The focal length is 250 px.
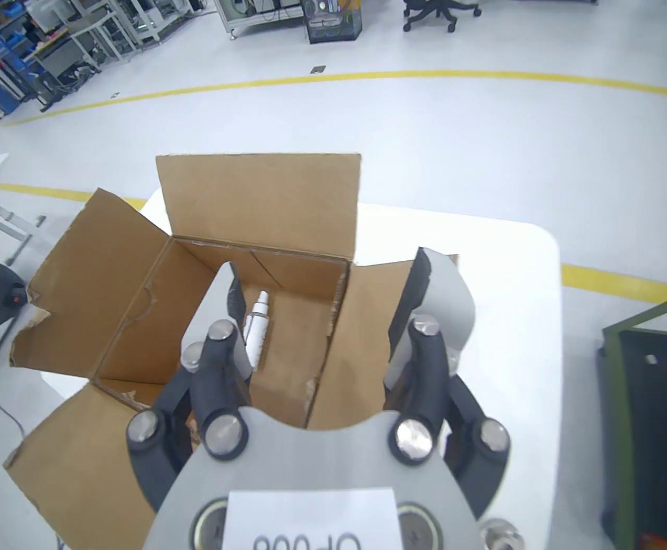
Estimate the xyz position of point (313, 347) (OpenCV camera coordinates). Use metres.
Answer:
(-0.039, 0.124, 0.429)

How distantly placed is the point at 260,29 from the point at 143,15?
199.3 centimetres

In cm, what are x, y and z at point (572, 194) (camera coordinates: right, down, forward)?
(112.8, -37.8, 113.8)

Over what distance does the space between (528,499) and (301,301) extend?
16.62 inches

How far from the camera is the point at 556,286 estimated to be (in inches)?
15.73

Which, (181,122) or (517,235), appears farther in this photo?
(181,122)

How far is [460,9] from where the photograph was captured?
6.390ft

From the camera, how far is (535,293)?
0.40 m

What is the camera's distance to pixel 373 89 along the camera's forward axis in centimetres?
176.3

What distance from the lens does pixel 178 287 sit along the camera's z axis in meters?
0.41

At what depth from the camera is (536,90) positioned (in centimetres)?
147.5

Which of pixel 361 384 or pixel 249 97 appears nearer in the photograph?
pixel 361 384

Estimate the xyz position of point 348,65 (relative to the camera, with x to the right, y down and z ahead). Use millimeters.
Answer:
(119, -1743, 1976)

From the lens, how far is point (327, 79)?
6.336ft

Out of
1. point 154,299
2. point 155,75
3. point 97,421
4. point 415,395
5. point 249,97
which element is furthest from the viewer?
point 155,75

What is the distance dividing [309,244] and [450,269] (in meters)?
0.23

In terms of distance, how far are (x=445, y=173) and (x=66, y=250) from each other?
1.48 metres

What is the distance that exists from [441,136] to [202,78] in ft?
8.20

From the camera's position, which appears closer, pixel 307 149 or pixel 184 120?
pixel 307 149

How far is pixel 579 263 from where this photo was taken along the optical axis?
1.00 meters

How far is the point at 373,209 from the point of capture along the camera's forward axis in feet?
1.74

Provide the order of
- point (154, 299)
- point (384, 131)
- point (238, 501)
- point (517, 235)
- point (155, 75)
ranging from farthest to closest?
point (155, 75) → point (384, 131) → point (517, 235) → point (154, 299) → point (238, 501)

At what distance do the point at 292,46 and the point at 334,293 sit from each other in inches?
118.80
